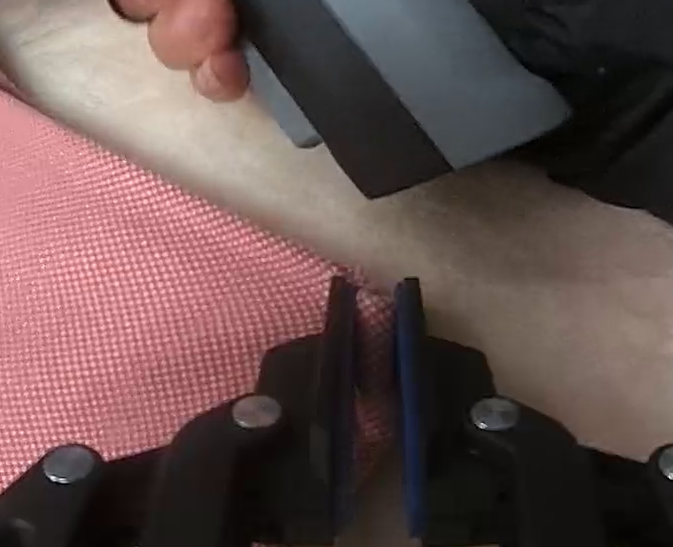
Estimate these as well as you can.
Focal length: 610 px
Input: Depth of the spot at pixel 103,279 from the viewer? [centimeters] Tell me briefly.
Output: The range from the camera to the spot at pixel 103,279 is 11.8 centimeters.
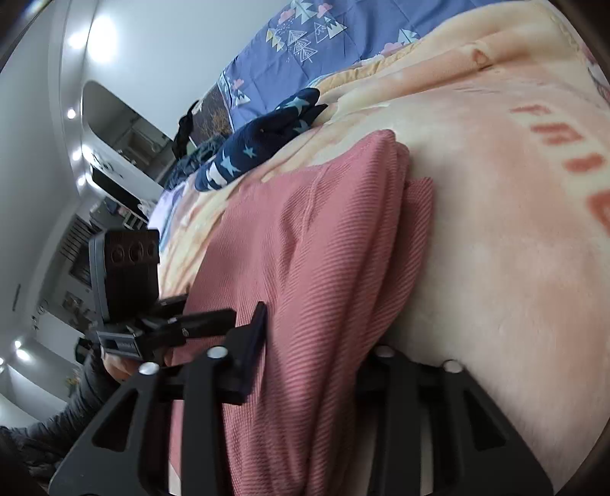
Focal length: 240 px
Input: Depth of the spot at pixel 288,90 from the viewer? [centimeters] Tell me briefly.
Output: The range from the camera to the spot at pixel 288,90 is 85.0 centimeters.
